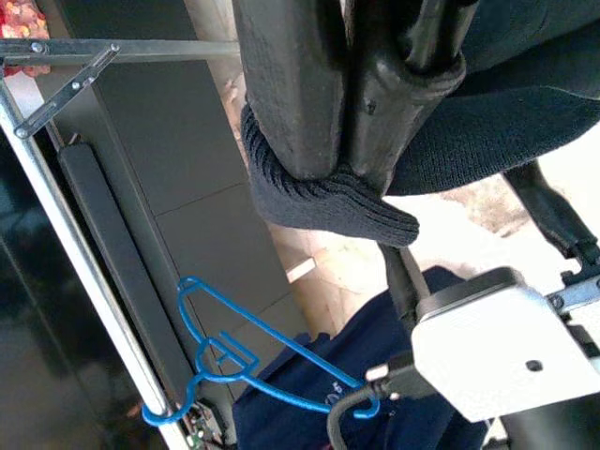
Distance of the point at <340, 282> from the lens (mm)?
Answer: Roughly 1226mm.
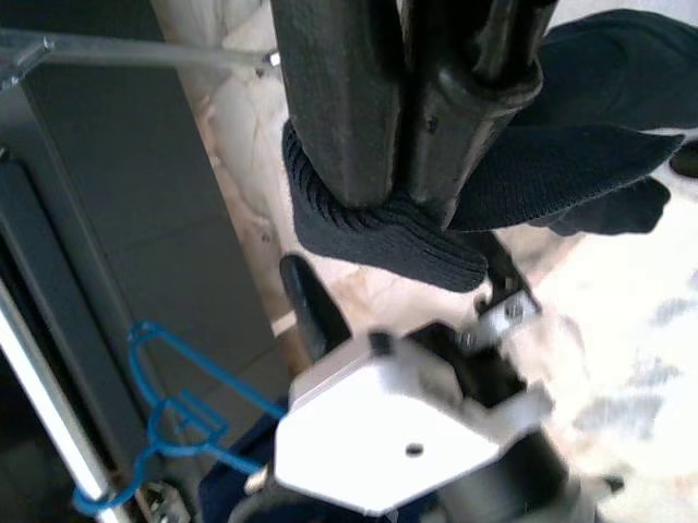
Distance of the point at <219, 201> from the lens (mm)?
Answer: Roughly 1001mm.
